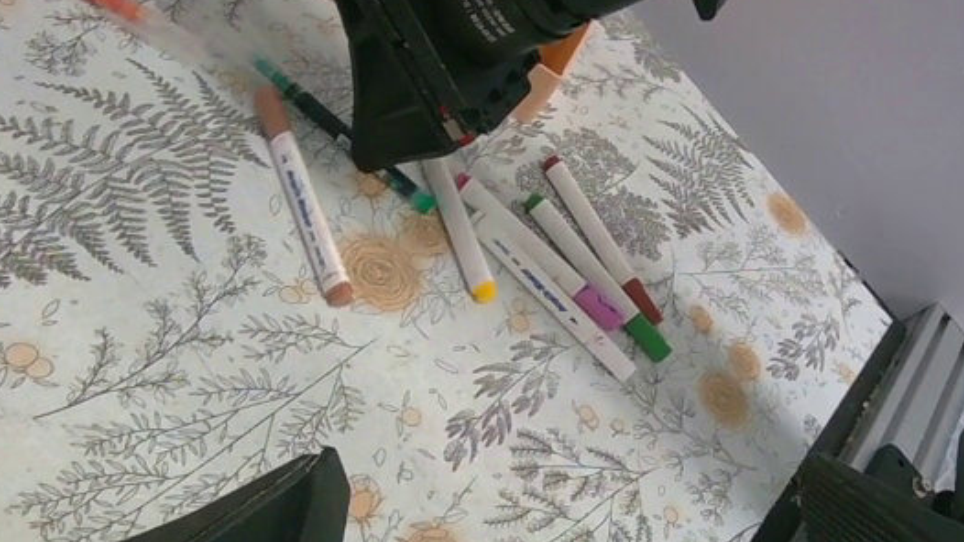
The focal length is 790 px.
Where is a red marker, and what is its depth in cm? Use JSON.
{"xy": [556, 171], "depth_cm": 48.5}
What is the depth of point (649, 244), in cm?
51.6
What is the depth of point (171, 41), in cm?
38.2
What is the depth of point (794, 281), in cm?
59.2
